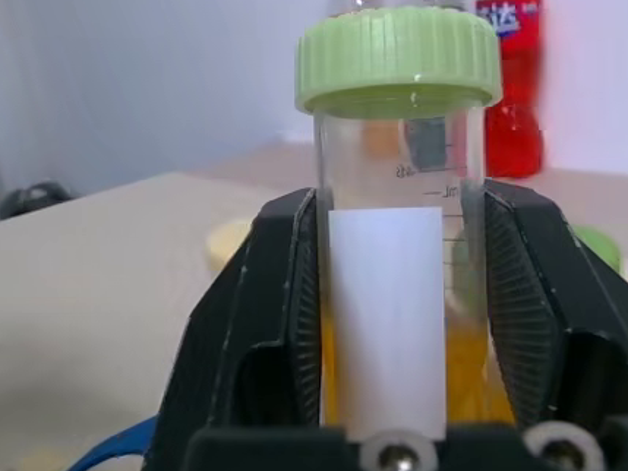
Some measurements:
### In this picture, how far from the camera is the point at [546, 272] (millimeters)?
I'd say 70mm.

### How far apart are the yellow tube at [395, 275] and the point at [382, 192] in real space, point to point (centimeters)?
Around 1.2cm, point to point.

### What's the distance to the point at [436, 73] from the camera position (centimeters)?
It's 7.6cm away.

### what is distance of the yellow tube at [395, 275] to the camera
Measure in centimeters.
That's 8.1cm.

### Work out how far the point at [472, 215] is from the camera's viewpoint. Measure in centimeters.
Roughly 8.7cm.

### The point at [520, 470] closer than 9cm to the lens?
yes

